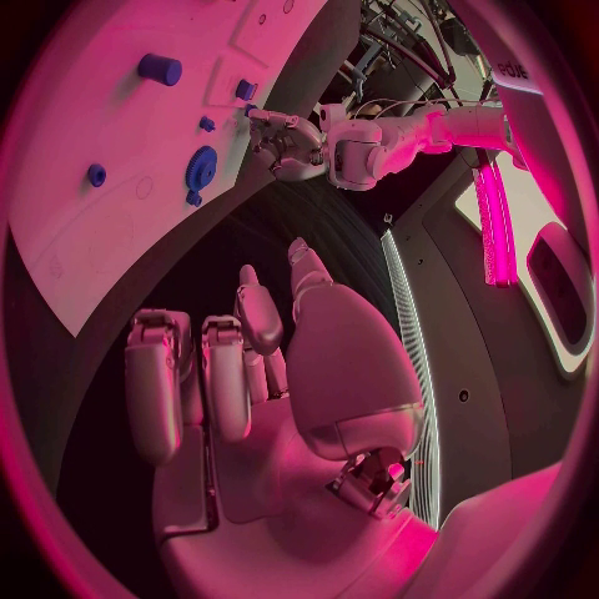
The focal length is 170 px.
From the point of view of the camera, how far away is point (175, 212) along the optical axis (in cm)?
22.3

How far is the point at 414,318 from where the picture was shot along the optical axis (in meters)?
1.498

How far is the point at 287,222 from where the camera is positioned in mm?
1063

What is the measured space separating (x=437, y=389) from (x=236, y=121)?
172.2cm

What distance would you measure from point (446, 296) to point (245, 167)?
1856 mm

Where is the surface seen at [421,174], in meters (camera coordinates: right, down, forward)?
(1.964, -1.564, 1.908)

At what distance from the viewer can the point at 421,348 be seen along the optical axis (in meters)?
1.307

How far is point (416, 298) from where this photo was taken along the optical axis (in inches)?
61.98

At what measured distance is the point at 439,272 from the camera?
4.612 ft

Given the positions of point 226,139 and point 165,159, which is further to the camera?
point 226,139

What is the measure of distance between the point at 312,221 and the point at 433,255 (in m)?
1.492

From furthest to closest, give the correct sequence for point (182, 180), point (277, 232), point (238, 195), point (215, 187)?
point (277, 232) → point (238, 195) → point (215, 187) → point (182, 180)

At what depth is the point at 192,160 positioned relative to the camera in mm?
184

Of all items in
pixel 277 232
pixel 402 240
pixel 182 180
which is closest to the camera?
pixel 182 180

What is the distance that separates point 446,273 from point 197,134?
6.798 ft

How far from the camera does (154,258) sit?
23.5 centimetres

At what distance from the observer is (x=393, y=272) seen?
6.635 ft

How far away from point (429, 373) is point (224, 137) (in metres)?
1.746

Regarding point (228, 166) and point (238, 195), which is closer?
point (228, 166)

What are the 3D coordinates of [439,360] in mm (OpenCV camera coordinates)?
(1253, 421, 1102)

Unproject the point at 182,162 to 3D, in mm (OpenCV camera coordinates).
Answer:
(-154, -150, 172)

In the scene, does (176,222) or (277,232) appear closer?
(176,222)

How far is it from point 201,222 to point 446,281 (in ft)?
6.600
